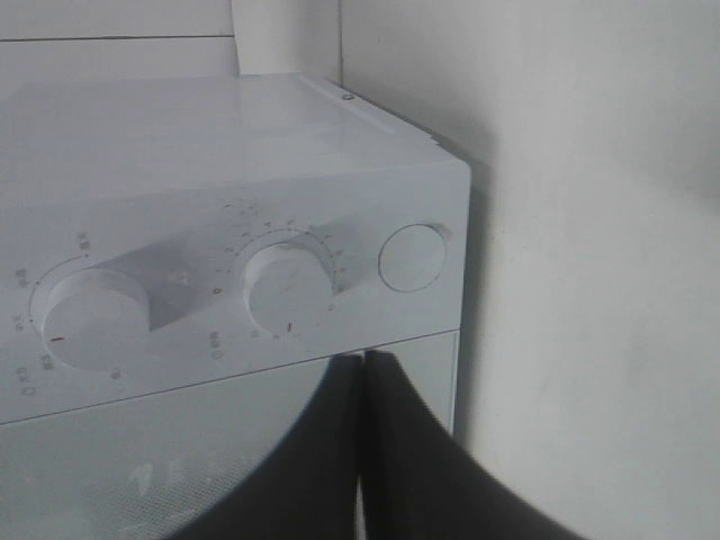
- the spot at pixel <628, 144> observed depth: 194 millimetres
- sensor-to-spot at pixel <136, 473> distance: 266 millimetres
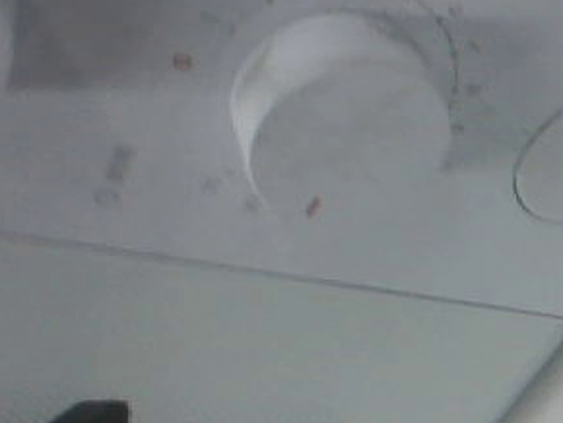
- the spot at pixel <358, 249> observed depth: 205 millimetres
- sensor-to-spot at pixel <367, 377> distance: 234 millimetres
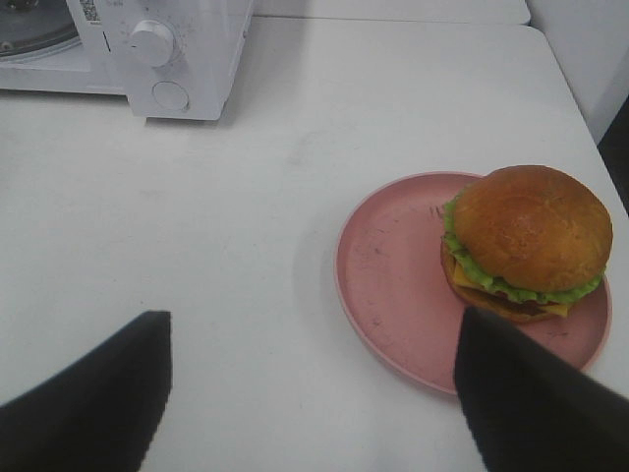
- the spot at pixel <397, 181> observed depth: 446 millimetres
- sensor-to-spot at pixel <586, 398> distance: 78 millimetres
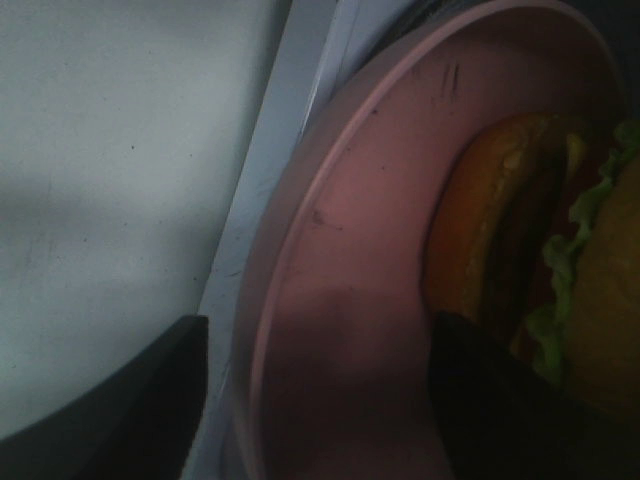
- the spot at pixel <46, 434> observed depth: 70 millimetres
- sensor-to-spot at pixel <372, 441> distance: 190 millimetres
